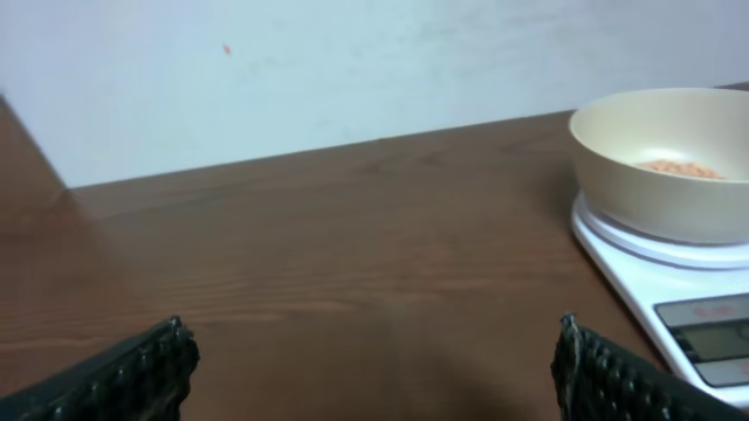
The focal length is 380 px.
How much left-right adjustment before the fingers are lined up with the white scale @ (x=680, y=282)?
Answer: The sideways correction needed to align the end effector with the white scale @ (x=680, y=282) is 8.2 inches to the right.
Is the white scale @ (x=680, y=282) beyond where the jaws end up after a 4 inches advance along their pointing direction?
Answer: yes
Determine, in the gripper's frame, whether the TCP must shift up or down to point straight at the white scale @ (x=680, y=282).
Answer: In the end effector's frame, the vertical direction toward the white scale @ (x=680, y=282) is down.
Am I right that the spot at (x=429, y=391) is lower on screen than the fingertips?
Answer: Yes.
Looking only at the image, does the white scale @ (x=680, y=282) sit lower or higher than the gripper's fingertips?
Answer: In the image, the white scale @ (x=680, y=282) appears higher than the gripper's fingertips.
